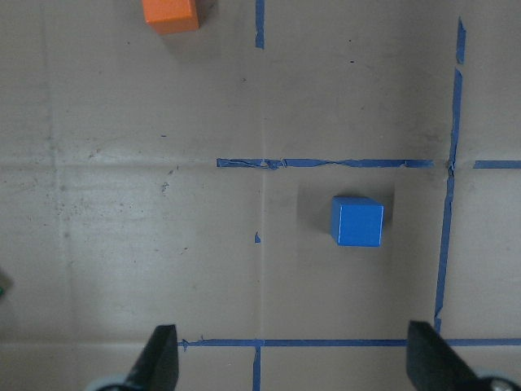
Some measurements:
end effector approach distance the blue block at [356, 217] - 0.26 metres
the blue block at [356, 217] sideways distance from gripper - 0.09 metres right
